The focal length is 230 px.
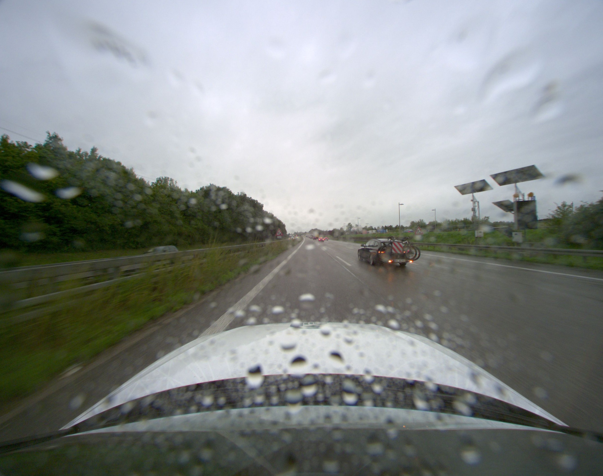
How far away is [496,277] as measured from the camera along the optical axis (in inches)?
319

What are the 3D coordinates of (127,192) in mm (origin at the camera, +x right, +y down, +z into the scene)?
(-27280, -6757, 34559)

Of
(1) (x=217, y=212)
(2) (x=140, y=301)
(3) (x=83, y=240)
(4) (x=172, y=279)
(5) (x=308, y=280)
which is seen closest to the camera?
(2) (x=140, y=301)

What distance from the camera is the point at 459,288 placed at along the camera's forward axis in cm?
646

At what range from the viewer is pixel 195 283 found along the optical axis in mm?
6464

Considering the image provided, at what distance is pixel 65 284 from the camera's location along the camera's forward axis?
3.81 meters

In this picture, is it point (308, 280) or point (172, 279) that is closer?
point (172, 279)

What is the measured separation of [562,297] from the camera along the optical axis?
17.7 ft

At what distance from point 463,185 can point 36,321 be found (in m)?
27.5

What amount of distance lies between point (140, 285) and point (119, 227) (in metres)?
35.3

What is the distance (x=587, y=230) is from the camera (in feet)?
50.3

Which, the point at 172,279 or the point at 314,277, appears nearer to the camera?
the point at 172,279

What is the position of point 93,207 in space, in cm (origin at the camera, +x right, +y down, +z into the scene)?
(-2761, -372, 2937)

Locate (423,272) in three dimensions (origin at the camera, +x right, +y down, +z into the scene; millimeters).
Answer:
(4886, 1480, 9314)

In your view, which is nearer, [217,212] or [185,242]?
[185,242]

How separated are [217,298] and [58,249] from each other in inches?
1233

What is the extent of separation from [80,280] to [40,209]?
29.8 meters

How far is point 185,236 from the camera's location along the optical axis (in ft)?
164

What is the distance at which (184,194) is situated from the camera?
181ft

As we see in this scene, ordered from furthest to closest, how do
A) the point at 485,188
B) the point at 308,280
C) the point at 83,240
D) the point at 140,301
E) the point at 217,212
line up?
the point at 217,212
the point at 83,240
the point at 485,188
the point at 308,280
the point at 140,301

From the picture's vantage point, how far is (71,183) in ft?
94.9

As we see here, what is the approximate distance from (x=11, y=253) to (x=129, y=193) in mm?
15825

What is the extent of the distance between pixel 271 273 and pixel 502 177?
19652 millimetres
